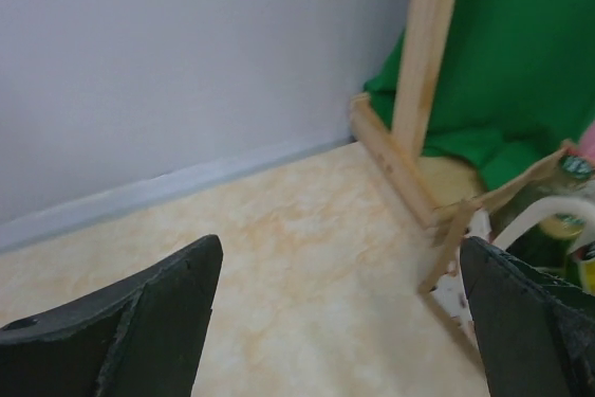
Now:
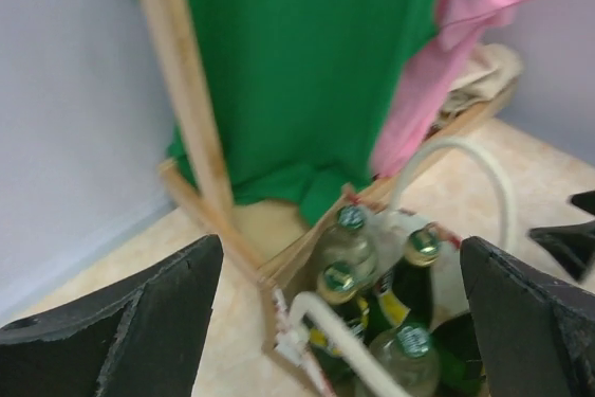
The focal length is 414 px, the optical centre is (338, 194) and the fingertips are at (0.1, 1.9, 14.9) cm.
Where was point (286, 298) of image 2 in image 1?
[491, 223]
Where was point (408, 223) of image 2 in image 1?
out of view
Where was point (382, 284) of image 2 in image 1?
[588, 250]
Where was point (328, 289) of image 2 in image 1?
[552, 219]
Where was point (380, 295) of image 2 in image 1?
[582, 263]
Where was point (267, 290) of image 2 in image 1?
[466, 214]
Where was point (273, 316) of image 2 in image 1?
[453, 249]
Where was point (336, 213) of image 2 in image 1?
[559, 159]
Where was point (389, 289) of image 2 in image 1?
out of view
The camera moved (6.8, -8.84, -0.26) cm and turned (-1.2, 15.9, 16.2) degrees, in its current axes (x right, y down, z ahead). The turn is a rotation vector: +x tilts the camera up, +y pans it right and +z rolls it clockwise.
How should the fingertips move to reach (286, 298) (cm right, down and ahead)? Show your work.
Match in image 1: (491, 223)
Lens distortion: small
Without the rotation = (491, 223) rotated by (1.2, -15.9, -16.2) degrees = (372, 187)
Parallax in y = 187 - 298 = -111 px
Pixels from centre = 187 - 194 = -7 px
Depth = (focal length · move down - pixels from centre · move ahead) / parallax = (414 · (-8.84) - (-7) · (-0.26)) / (-111) = (-3659.76 - 1.82) / (-111) = -3661.58 / (-111) = 33.0 cm
Right of the camera = (x - centre x) · depth / focal length = (286 - 338) · 33.0 / 414 = -4.1 cm
Down from the camera = (y - centre y) · depth / focal length = (298 - 194) · 33.0 / 414 = 8.3 cm
Offset = (right, down, depth) - fingertips = (-4.1, 8.3, 33.0) - (0.1, 1.9, 14.9) = (-4.2, 6.4, 18.1) cm
Would the fingertips close on that exact spot? no
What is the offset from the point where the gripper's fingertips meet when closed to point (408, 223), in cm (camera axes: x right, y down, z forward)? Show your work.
Match in image 1: out of view, so can't triangulate
Depth by eye ≈ 40.3 cm
Right of the camera = (x - centre x) · depth / focal length = (408 - 338) · 40.3 / 414 = 6.8 cm
Down from the camera = (y - centre y) · depth / focal length = (223 - 194) · 40.3 / 414 = 2.8 cm
Offset = (right, down, depth) - fingertips = (6.8, 2.8, 40.3) - (0.1, 1.9, 14.9) = (6.7, 0.9, 25.4) cm
Would the fingertips close on that exact spot? no
